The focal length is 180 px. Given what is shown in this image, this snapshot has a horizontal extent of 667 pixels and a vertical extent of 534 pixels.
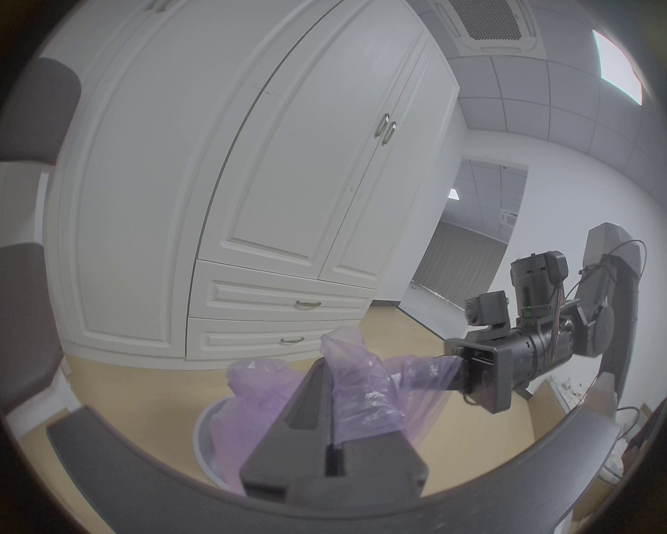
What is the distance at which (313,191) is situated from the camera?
1.636 ft

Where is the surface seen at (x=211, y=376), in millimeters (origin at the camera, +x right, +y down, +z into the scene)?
(-449, 402, 523)

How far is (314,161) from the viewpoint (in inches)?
18.03

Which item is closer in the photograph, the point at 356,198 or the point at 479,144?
the point at 356,198

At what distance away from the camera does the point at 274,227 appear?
479 mm

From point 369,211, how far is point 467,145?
258.9 centimetres

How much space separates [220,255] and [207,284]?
91 millimetres

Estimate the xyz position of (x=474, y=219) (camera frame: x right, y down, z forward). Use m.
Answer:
(4.364, -1.469, 4.592)

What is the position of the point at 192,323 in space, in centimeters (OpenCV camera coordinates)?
(-41.4, 16.4, 43.4)

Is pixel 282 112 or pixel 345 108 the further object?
pixel 345 108

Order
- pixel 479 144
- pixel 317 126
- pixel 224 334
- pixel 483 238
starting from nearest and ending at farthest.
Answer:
pixel 317 126
pixel 224 334
pixel 479 144
pixel 483 238

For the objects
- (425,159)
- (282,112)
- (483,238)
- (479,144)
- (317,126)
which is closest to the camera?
(282,112)

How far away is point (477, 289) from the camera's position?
5143mm

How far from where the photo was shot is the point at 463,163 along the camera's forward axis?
2725mm

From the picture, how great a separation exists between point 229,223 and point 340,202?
343mm

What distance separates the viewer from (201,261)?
394 millimetres

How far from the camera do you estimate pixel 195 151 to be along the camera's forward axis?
28.7cm

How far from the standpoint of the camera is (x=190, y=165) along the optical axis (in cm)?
29.4

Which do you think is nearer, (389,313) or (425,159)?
(425,159)

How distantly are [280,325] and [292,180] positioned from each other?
1.625ft

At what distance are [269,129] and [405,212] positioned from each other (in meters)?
0.669

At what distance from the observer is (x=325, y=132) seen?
0.434m

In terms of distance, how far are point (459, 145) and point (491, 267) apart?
5.070 metres
